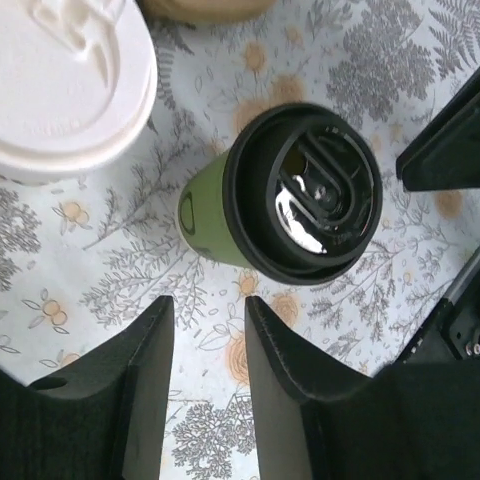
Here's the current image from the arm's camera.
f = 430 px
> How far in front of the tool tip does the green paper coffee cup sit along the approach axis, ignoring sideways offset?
~2 inches
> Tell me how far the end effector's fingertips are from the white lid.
~4 inches
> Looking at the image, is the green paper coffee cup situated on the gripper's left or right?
Right
